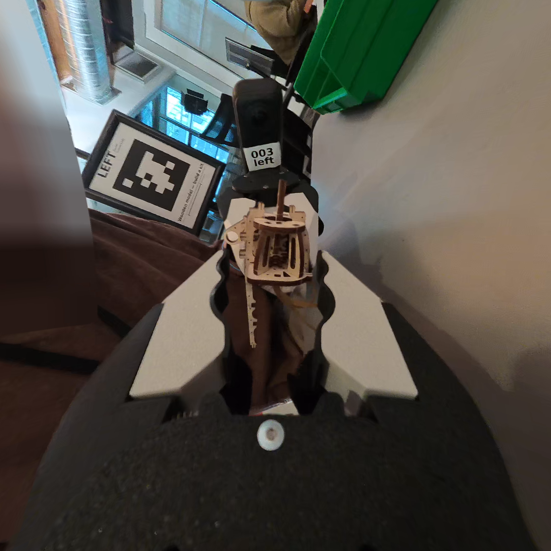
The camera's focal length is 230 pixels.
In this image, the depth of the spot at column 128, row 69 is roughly 356 centimetres.
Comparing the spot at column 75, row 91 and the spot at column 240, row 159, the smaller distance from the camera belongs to the spot at column 75, row 91.
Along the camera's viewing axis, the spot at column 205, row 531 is 4 centimetres out.
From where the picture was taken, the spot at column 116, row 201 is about 60 centimetres away.
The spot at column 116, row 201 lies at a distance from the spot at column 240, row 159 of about 438 centimetres.
